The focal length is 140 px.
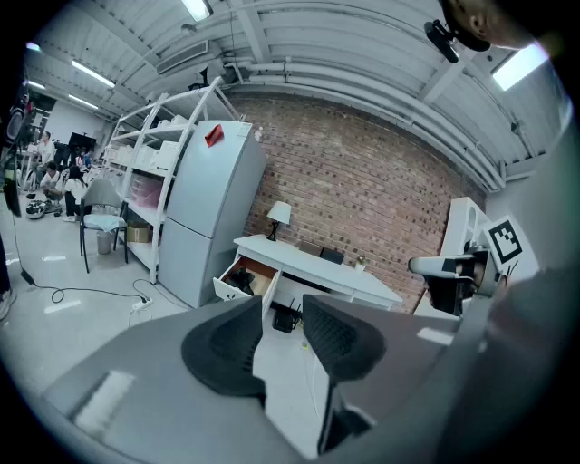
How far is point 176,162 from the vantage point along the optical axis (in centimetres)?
84.4

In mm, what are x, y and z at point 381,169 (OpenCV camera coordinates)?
(1027, -673, 1269)

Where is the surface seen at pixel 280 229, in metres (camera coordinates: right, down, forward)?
(-0.088, -0.010, 1.414)

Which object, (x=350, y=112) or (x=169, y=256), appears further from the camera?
(x=350, y=112)

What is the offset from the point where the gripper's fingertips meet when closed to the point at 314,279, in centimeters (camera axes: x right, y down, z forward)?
(15.8, 26.0, 72.7)

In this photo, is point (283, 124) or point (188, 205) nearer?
point (188, 205)

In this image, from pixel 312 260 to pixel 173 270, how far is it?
1.162 meters

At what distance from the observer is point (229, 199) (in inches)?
36.79

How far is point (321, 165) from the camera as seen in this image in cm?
134.5

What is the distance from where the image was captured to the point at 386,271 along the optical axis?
1.298m

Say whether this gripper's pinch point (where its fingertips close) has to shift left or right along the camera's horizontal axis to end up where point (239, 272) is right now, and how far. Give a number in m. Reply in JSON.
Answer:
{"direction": "left", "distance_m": 0.305}

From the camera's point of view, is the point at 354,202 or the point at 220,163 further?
the point at 354,202

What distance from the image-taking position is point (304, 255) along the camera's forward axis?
1.167 meters

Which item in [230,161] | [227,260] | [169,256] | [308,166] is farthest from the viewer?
[308,166]

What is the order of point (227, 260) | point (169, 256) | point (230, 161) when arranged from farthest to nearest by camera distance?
point (227, 260) > point (169, 256) > point (230, 161)

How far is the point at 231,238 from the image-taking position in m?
1.188

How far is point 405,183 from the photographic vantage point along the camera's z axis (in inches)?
48.82

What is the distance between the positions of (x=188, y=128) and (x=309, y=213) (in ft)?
4.398

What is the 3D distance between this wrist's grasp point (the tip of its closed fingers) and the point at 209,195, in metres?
0.956

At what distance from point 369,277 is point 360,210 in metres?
0.675

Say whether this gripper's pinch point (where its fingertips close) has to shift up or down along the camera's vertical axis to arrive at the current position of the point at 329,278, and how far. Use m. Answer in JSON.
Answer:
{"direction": "down", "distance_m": 0.251}

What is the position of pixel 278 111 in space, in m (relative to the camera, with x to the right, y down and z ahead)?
(-0.127, -1.472, 1.376)

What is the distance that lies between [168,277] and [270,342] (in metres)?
1.037

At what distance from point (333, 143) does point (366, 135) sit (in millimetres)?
429

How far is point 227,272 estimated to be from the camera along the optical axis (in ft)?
2.599

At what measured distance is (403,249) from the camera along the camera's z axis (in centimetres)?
126.9

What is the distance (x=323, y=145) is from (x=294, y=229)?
0.982 metres
